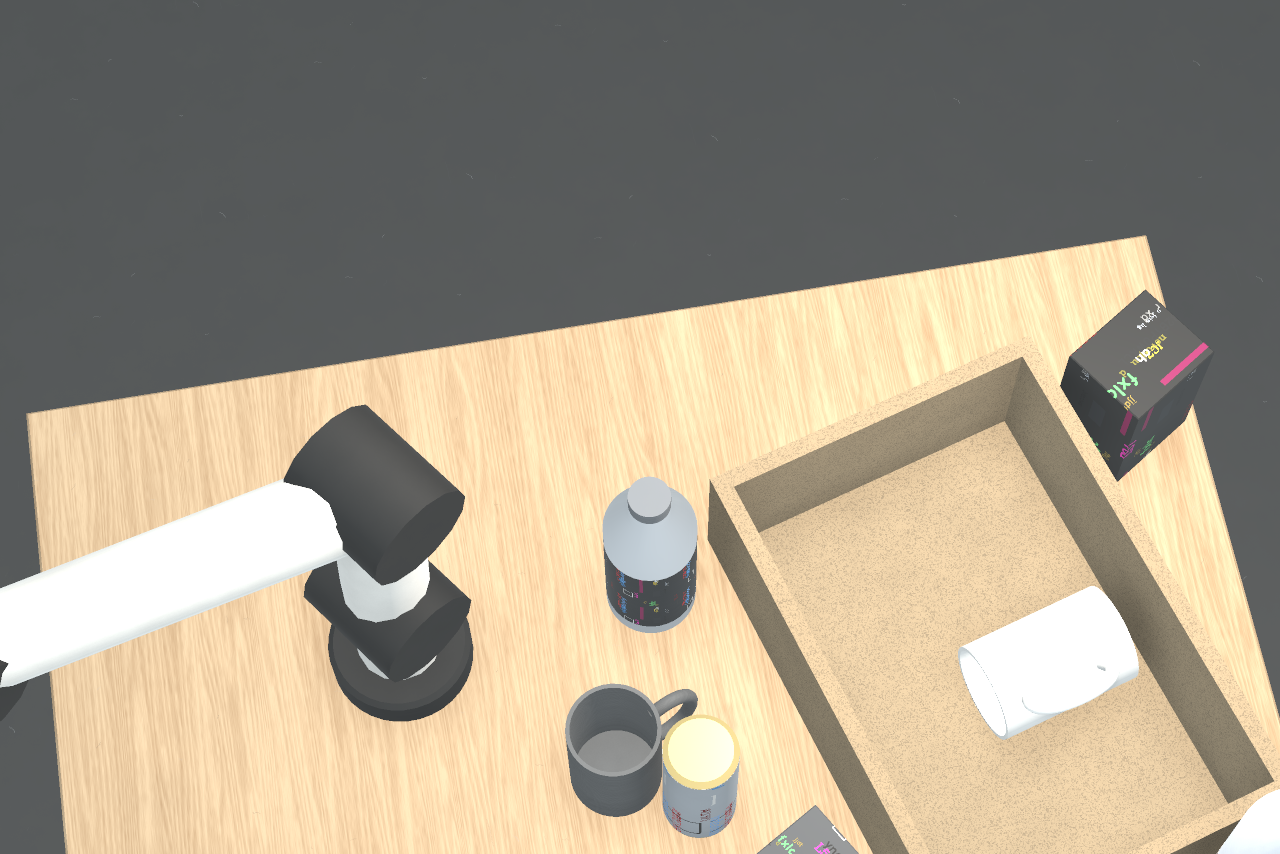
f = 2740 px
The nearer to the camera, of the point at (x=1272, y=653) and the box located at (x=1135, y=381), is the box located at (x=1135, y=381).
The nearer to the camera, of the point at (x=286, y=542) and the mug located at (x=620, y=744), is the point at (x=286, y=542).
The nearer to the camera, of the point at (x=1196, y=827) and the point at (x=870, y=326), is the point at (x=1196, y=827).
The nearer to the camera, of the point at (x=79, y=287) and the bottle located at (x=650, y=556), is the bottle located at (x=650, y=556).
From where the picture was taken, the point at (x=1103, y=607) is about six feet away.
